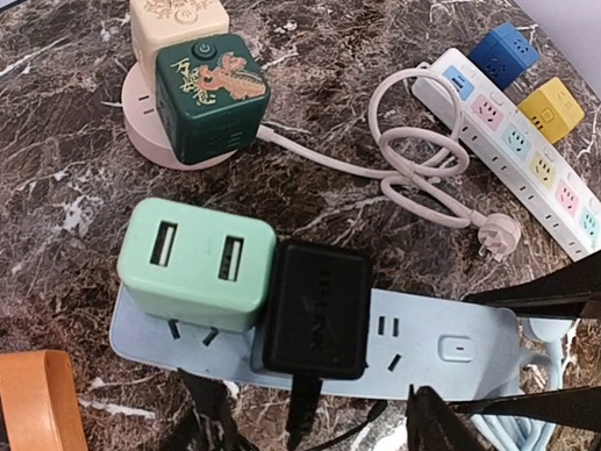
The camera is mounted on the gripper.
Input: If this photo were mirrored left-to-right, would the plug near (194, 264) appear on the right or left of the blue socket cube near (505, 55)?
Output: right
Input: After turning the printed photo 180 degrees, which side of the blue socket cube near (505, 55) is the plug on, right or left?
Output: right
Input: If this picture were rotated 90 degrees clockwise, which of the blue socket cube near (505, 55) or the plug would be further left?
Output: the plug
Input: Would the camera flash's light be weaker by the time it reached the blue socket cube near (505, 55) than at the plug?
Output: yes
